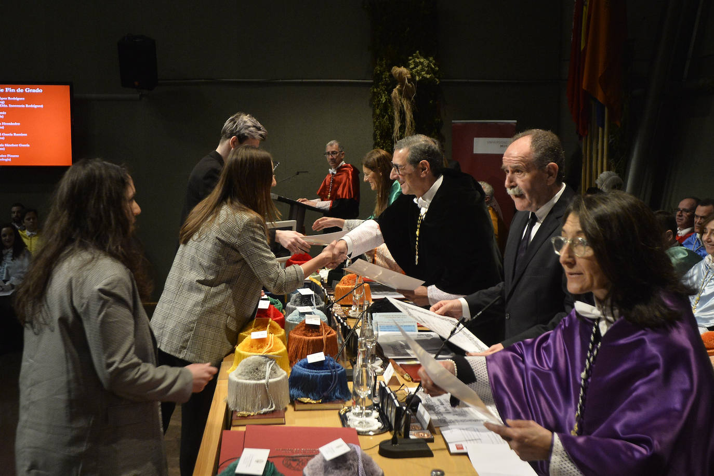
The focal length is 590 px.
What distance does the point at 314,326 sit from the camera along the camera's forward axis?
225 centimetres

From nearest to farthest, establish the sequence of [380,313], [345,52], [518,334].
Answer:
[518,334], [380,313], [345,52]

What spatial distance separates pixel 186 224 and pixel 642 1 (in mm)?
6212

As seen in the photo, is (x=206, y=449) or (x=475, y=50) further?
(x=475, y=50)

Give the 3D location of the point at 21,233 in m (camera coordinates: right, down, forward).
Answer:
(-3.87, -0.06, 6.84)

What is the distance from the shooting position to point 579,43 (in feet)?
22.0

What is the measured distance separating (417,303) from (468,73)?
5826 millimetres

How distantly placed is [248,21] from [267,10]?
29 centimetres

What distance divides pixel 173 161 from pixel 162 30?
5.46ft

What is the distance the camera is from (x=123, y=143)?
767 cm

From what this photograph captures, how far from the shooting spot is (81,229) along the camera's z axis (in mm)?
1488

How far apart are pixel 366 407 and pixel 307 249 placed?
1.32 meters

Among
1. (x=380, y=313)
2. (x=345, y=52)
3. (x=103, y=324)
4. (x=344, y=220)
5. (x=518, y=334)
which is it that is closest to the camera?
(x=103, y=324)

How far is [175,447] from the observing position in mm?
3746

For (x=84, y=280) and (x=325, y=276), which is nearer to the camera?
(x=84, y=280)

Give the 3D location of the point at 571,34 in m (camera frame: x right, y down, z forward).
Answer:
(2.73, -2.59, 7.54)

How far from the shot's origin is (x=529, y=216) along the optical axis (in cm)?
230

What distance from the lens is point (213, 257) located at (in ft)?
7.46

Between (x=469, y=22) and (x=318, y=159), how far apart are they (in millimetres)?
2737

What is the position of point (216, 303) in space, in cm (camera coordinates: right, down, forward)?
(-54, 25, 229)

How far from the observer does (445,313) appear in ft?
7.80

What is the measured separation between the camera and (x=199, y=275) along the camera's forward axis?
2.29 metres

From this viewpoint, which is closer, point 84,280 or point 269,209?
point 84,280
